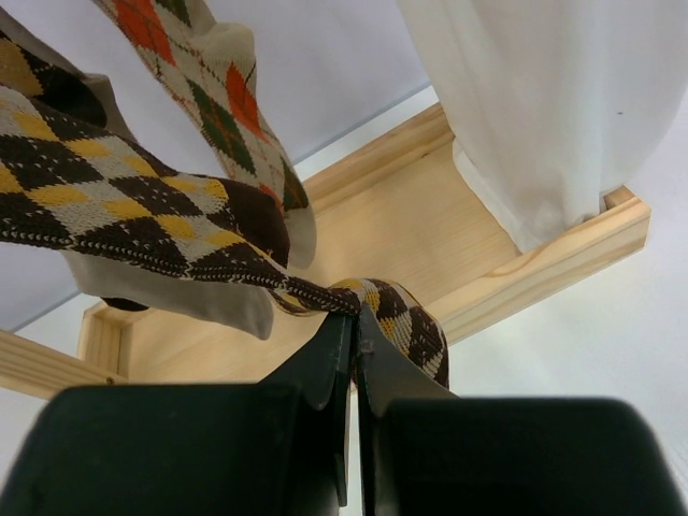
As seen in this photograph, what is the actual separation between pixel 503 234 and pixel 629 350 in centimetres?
14.1

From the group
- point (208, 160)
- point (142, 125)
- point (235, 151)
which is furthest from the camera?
point (208, 160)

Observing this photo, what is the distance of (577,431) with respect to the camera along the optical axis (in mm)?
32

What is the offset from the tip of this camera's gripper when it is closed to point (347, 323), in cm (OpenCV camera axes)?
(-0.1, 0.0, -2.6)

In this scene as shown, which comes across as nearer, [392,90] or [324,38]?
[324,38]

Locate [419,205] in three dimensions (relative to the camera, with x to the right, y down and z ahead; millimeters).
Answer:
(76, -57, 455)

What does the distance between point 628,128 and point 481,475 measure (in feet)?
0.945

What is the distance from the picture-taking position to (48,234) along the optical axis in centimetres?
9.1

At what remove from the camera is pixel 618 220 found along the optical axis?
30.7cm

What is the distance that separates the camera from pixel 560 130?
0.257 metres

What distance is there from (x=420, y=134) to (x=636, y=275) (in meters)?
0.254

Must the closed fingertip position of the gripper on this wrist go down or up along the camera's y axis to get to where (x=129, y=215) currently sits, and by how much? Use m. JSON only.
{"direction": "up", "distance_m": 0.031}

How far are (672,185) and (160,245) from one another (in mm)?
411

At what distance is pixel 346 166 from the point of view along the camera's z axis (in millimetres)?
473

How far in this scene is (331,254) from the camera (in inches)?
18.56

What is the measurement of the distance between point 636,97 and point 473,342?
0.690ft

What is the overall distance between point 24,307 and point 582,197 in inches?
32.11

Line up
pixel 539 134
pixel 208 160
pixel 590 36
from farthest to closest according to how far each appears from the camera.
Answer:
pixel 208 160
pixel 539 134
pixel 590 36

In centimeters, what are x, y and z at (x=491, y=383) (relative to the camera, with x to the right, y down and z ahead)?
(11.3, 9.9, 33.1)

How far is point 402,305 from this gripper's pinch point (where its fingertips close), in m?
0.021

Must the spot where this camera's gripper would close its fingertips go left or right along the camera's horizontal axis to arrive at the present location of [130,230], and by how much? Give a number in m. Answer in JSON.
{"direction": "left", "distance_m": 0.057}

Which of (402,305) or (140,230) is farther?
(402,305)

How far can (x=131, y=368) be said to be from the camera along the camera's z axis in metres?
0.508

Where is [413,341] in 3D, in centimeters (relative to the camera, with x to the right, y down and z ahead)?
(2.3, 3.0, 15.1)

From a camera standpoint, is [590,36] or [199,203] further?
[590,36]

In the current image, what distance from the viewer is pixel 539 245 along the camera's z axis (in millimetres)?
354

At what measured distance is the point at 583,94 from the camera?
229mm
